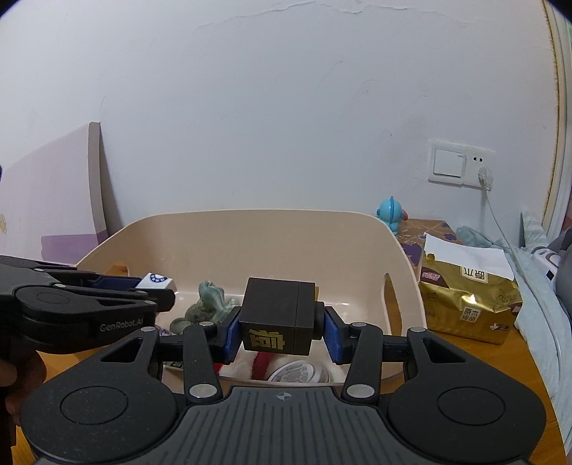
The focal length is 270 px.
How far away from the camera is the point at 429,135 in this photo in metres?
0.449

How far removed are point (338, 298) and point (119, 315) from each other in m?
0.251

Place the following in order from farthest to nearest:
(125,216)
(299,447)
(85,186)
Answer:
(125,216)
(85,186)
(299,447)

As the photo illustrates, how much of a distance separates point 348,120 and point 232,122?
233 millimetres

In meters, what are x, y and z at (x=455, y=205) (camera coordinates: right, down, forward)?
(0.387, -0.104, 0.507)

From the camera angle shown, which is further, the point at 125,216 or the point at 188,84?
the point at 125,216

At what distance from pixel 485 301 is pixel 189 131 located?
0.606 metres

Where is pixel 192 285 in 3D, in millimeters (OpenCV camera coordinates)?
(-126, 47, 348)

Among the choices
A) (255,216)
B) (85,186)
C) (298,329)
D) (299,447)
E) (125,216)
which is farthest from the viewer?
(125,216)

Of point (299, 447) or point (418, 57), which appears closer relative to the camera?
point (299, 447)

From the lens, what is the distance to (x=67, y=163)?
52.4cm

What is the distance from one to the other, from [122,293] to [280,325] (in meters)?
0.102

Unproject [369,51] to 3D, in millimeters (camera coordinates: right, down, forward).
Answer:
(164, -383, 386)

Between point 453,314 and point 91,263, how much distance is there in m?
0.391

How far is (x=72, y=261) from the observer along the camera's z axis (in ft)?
2.040

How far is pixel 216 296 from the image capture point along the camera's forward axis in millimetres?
266

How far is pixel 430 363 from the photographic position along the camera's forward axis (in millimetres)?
64

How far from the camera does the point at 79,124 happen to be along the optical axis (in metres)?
0.525

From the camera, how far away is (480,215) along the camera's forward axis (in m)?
0.505

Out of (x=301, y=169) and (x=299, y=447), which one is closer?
(x=299, y=447)

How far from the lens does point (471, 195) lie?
0.489 metres

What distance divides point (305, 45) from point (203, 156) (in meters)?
0.321

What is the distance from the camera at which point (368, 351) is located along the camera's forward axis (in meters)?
0.076
